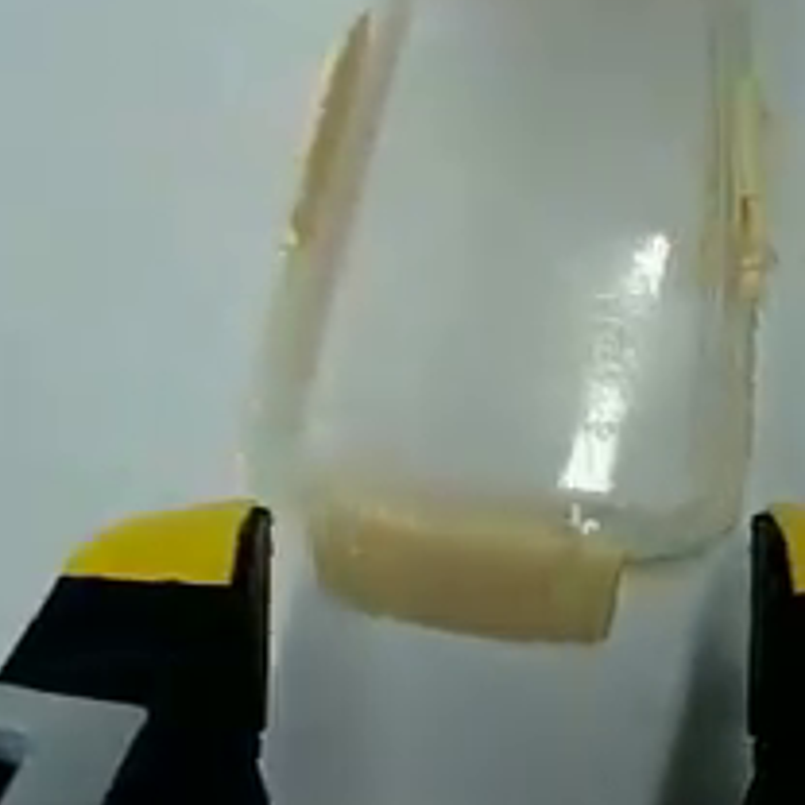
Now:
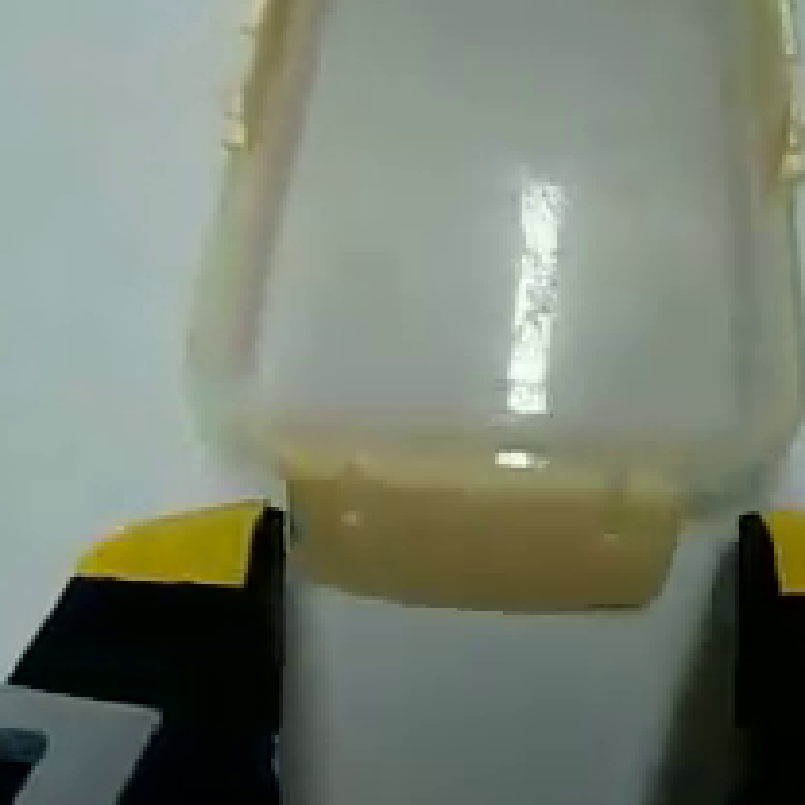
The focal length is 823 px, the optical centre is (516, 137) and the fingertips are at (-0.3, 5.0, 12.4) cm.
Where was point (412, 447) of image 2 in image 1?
[419, 502]
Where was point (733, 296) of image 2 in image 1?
[701, 390]
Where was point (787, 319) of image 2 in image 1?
[737, 417]
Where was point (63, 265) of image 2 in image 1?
[145, 333]
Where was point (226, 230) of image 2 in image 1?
[281, 316]
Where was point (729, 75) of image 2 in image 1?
[715, 199]
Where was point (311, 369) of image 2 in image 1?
[355, 438]
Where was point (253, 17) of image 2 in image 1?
[303, 148]
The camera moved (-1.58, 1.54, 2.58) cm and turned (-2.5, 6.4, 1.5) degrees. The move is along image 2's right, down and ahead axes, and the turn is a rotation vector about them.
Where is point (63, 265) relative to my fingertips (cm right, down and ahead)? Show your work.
Match in image 1: (145, 333)
Lens distortion: too large to triangulate
Estimated depth ~ 15.5 cm
Right of the camera ~ -9.7 cm
Down from the camera ~ 2.7 cm
From the fingertips = (right, down, depth) - fingertips = (-9.7, 2.7, 15.5) - (-0.3, 5.0, 12.4) = (-9.4, -2.3, 3.1) cm
Is that point where the fingertips would close? no
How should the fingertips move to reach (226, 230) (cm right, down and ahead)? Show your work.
Match in image 1: (281, 316)
Lens distortion: too large to triangulate
Estimated depth ~ 15.9 cm
Right of the camera ~ -5.9 cm
Down from the camera ~ 1.9 cm
From the fingertips = (right, down, depth) - fingertips = (-5.9, 1.9, 15.9) - (-0.3, 5.0, 12.4) = (-5.6, -3.1, 3.5) cm
Is that point where the fingertips would close? no
